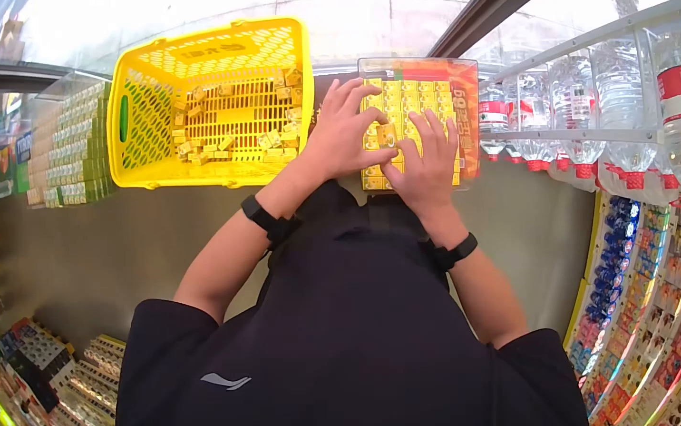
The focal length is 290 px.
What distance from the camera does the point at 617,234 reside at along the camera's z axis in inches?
41.36

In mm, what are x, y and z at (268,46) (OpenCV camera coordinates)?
(-161, -344, 531)

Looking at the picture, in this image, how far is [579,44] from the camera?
16.26 inches

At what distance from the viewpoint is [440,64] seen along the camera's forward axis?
0.623 metres

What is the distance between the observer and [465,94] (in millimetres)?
634

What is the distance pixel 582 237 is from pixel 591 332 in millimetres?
624

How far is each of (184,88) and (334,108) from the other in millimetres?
576

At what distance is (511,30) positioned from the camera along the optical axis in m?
1.015

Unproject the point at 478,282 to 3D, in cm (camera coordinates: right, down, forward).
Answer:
(19.0, 9.9, 36.7)

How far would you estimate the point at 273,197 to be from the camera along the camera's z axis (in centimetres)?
37.1

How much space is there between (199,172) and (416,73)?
1.957 feet

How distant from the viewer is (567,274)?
1529 mm

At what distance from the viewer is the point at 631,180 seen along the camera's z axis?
0.391m

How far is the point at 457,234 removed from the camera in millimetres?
406

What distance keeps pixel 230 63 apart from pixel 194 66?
10.2 cm

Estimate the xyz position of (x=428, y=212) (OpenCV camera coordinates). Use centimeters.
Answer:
(12.6, -0.1, 40.6)

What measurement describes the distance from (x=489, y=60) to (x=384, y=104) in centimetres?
94.4

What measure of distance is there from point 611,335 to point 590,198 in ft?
2.762
